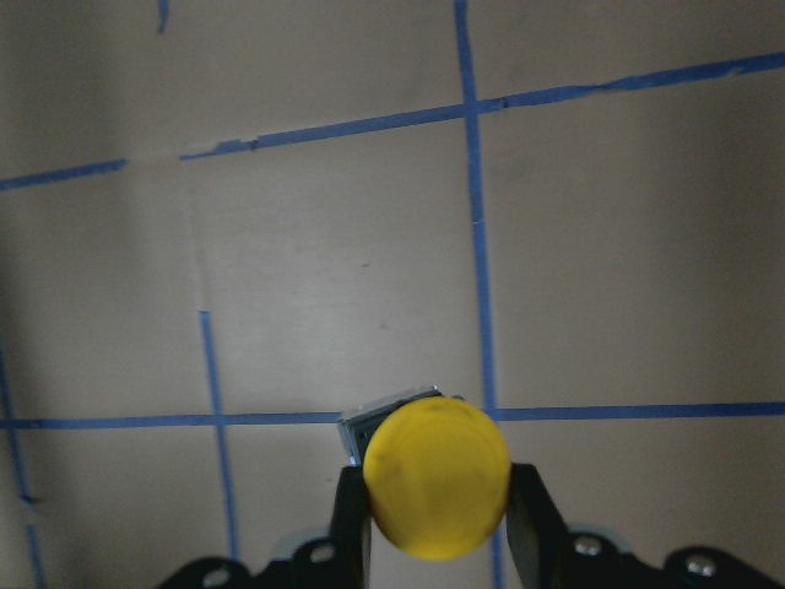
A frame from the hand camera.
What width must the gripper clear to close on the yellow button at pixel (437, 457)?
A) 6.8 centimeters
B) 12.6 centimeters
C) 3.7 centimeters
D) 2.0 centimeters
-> C
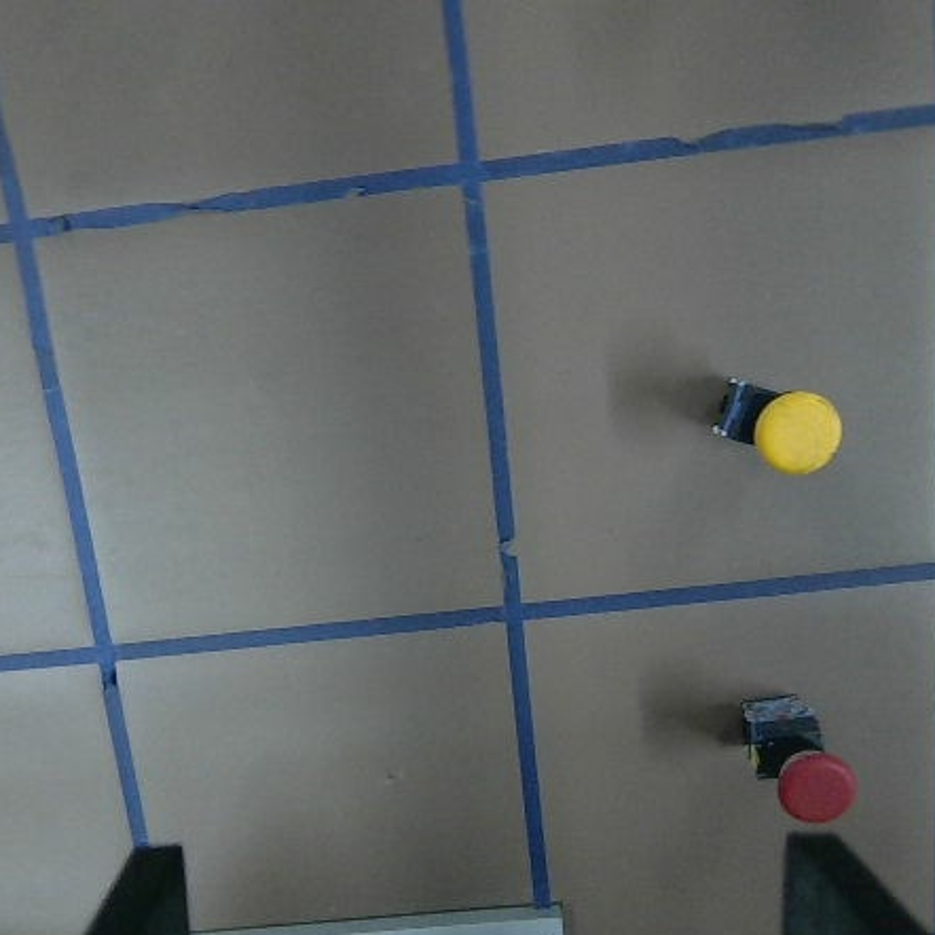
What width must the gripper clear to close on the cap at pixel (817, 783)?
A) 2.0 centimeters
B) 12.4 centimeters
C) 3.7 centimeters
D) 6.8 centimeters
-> C
